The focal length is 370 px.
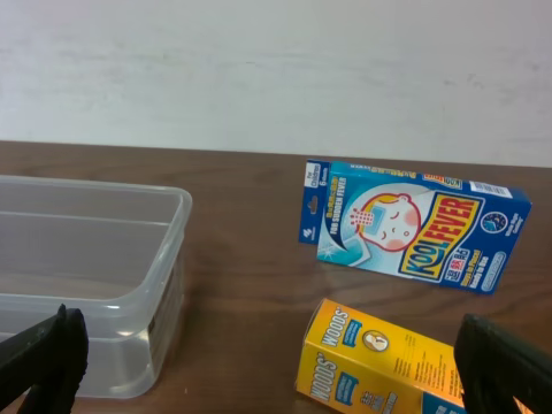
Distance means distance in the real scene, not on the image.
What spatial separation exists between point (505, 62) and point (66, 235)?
1.998 ft

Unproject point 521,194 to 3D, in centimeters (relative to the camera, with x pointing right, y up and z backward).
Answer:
(21.0, 1.0, -32.0)

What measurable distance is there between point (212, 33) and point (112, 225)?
33.3 cm

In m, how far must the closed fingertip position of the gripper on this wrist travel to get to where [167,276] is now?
0.152

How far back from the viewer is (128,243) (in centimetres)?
32.4

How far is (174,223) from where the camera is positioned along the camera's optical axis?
0.848 ft

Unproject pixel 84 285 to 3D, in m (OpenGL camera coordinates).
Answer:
(-0.174, -0.071, -0.334)

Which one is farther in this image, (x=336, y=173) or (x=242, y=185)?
(x=242, y=185)

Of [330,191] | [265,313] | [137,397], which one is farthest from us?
[330,191]

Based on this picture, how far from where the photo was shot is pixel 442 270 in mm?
357

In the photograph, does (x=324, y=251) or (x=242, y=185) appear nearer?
(x=324, y=251)

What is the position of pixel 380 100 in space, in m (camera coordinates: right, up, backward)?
(0.159, 0.162, -0.570)

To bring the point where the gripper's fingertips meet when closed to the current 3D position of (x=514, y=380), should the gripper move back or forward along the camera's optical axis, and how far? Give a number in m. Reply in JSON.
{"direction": "back", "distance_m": 0.020}

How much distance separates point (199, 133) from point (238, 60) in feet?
0.429

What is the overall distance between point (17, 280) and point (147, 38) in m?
0.362

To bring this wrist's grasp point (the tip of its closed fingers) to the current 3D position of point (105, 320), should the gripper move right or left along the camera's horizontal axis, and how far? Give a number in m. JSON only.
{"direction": "left", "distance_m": 0.091}

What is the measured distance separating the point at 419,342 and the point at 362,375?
43mm

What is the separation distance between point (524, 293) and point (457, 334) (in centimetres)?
10.4

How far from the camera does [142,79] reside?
0.551 metres

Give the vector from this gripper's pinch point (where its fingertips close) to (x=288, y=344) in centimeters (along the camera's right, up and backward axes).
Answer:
(1.1, -7.4, -20.0)

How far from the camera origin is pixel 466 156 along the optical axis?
2.037ft

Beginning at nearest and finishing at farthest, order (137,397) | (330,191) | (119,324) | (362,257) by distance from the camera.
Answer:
(119,324) < (137,397) < (330,191) < (362,257)

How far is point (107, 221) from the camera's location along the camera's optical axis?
31.2 centimetres

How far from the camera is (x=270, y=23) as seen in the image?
20.18 inches

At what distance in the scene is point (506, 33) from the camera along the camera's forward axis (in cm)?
52.4

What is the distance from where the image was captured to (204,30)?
0.516 m

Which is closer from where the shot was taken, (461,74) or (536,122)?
(461,74)
